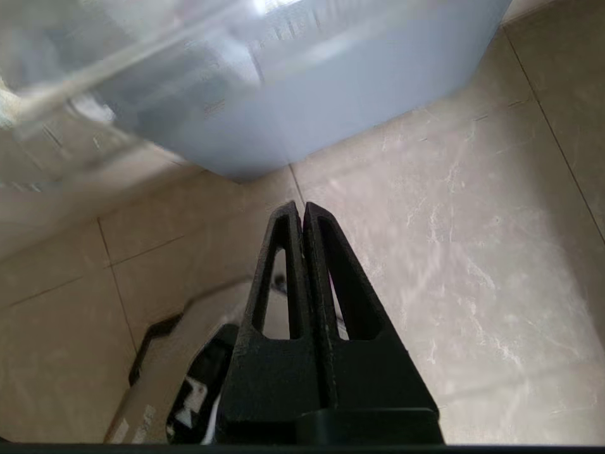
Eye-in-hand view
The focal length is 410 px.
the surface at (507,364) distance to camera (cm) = 98.7
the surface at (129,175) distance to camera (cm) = 96.9
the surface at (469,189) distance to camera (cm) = 103.3
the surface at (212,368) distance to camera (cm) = 88.2
